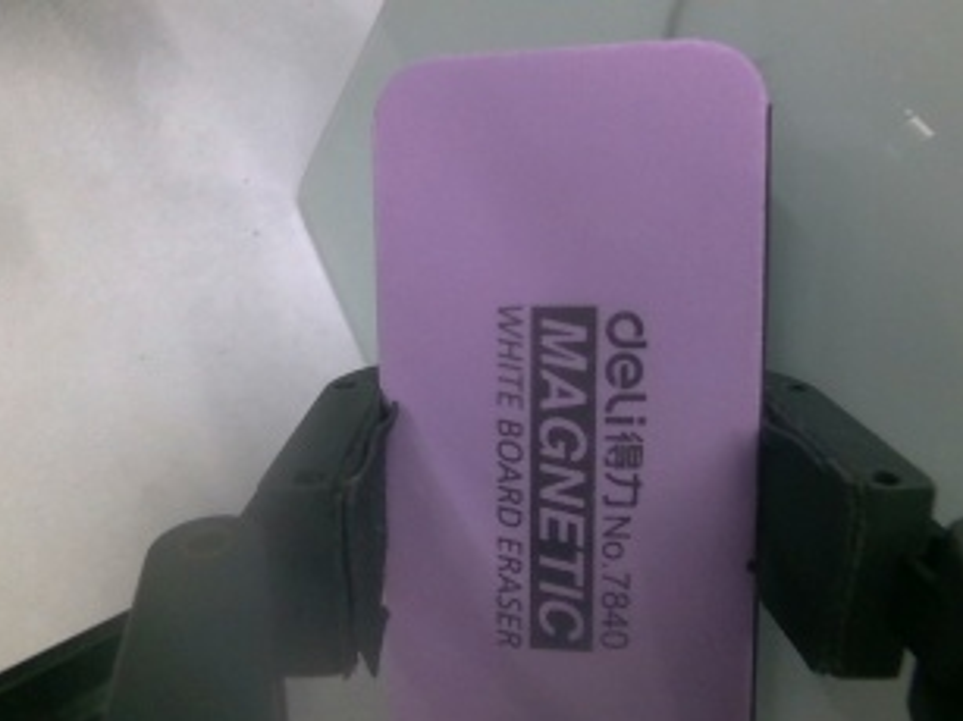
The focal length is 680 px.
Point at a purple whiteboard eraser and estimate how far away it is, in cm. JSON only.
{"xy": [572, 158], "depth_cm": 8.6}
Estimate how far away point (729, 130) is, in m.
0.082
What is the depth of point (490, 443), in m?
0.089
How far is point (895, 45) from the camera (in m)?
0.092
